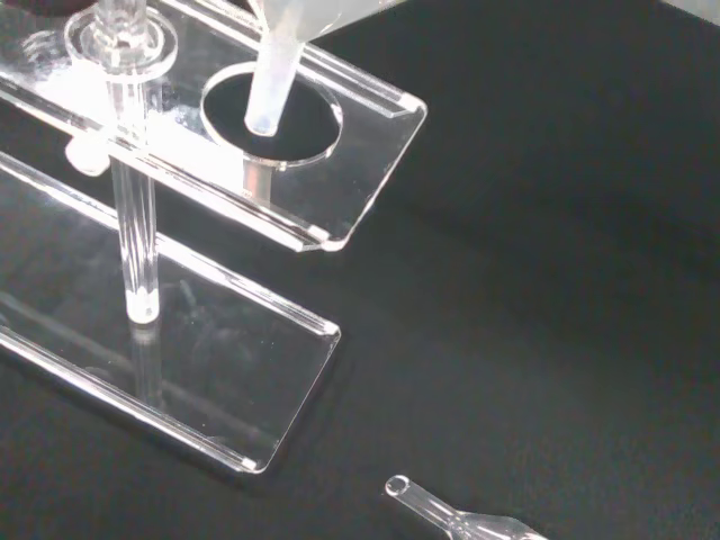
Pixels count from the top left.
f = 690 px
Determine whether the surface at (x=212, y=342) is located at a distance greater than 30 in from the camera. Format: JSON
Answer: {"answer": false}
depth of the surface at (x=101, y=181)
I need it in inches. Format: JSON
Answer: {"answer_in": 16.4}
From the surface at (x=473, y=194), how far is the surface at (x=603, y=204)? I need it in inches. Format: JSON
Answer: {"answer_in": 4.0}
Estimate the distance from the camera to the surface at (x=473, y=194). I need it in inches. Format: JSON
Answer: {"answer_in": 19.0}
